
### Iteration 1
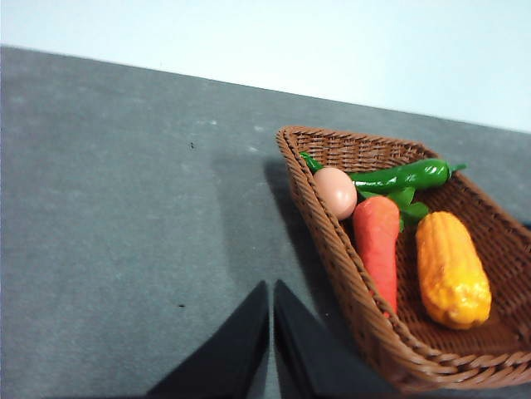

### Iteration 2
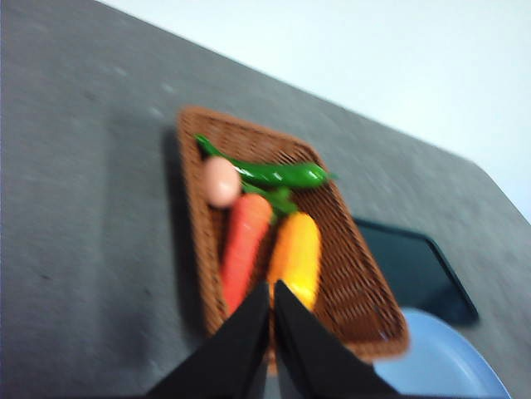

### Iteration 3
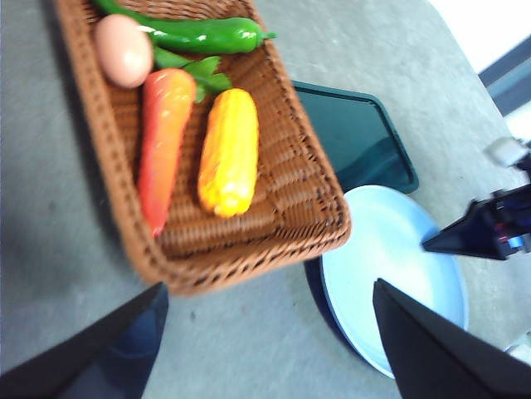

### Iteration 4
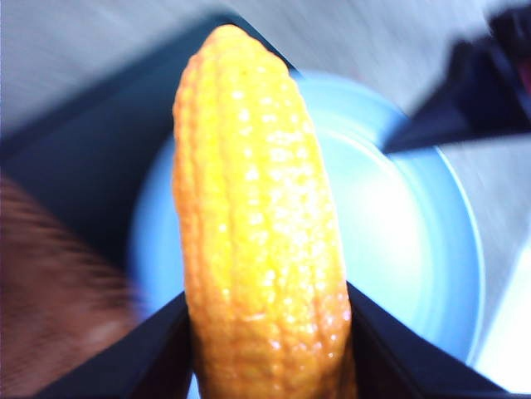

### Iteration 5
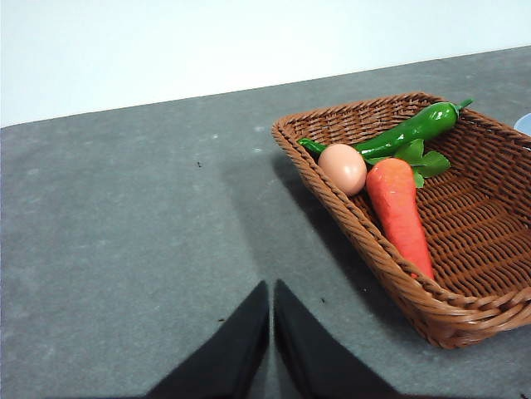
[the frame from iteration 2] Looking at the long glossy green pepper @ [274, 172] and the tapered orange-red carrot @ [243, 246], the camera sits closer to the tapered orange-red carrot.
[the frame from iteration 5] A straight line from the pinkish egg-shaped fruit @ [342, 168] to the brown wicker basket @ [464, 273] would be 5.2 inches long.
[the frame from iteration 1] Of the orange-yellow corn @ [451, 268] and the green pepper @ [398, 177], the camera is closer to the orange-yellow corn.
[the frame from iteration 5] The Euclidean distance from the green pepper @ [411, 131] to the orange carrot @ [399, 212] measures 5.5 inches.
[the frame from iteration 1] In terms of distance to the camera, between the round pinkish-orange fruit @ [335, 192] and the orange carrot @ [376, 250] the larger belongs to the round pinkish-orange fruit.
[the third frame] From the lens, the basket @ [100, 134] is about 9.4 inches away.
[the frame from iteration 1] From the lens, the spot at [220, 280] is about 11.6 inches away.
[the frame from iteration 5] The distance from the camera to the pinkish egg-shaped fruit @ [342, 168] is 13.7 inches.
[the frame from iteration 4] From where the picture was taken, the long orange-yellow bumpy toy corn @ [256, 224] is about 3.5 inches away.
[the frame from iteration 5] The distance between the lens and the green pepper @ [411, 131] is 15.5 inches.
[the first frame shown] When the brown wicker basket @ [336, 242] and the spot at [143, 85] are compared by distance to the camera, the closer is the brown wicker basket @ [336, 242].
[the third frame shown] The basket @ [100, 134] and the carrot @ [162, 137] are 2.3 inches apart.
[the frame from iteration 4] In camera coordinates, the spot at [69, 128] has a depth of 11.8 inches.
